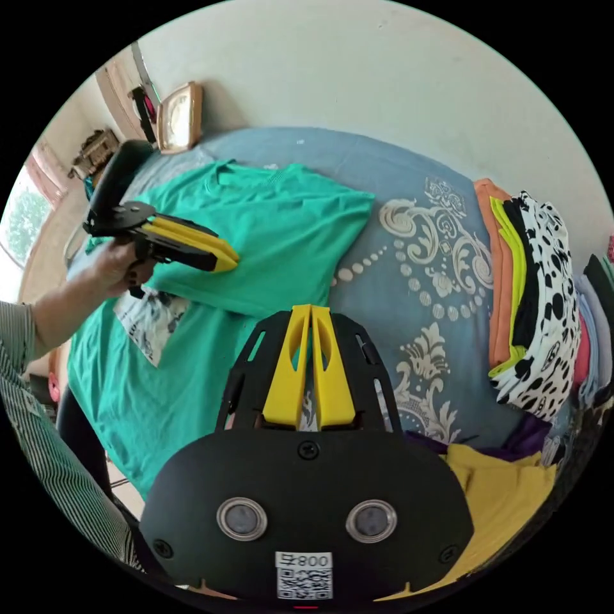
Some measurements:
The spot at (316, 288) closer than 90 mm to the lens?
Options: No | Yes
No
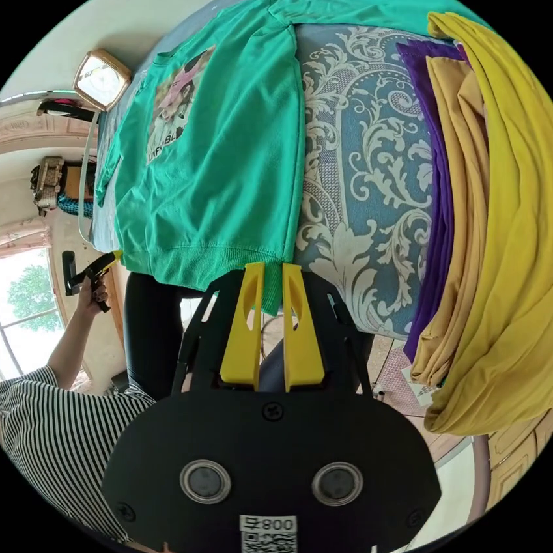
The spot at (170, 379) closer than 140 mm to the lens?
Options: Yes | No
No
